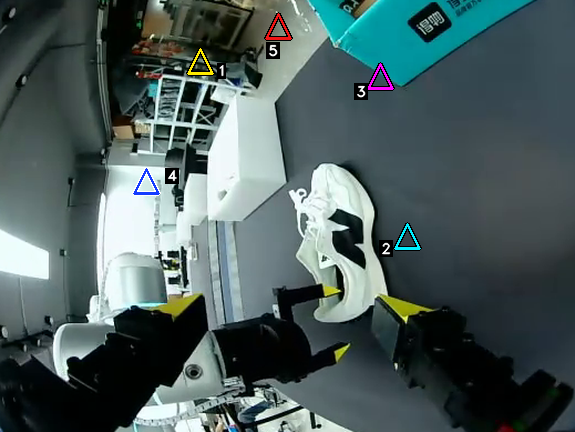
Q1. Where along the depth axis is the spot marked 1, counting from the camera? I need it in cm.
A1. 259 centimeters

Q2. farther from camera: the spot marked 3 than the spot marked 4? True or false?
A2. false

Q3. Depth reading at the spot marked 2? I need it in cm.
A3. 33 centimeters

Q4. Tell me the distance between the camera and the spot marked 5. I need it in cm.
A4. 253 centimeters

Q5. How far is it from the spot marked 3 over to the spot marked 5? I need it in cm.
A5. 329 centimeters

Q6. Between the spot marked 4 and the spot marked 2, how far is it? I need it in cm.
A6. 519 centimeters

